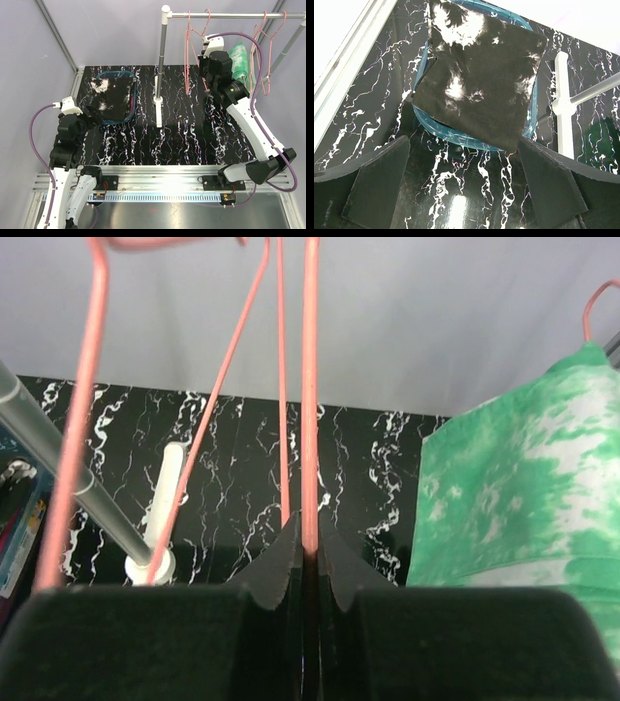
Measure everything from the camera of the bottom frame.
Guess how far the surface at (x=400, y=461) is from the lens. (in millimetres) 631 mm
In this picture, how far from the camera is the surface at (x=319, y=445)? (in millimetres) 633 mm
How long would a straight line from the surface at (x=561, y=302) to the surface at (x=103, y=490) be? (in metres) 0.57 m
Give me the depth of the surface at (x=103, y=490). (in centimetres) 31 cm
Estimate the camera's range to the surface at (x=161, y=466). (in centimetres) 57 cm
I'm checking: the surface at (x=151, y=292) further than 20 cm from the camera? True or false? True
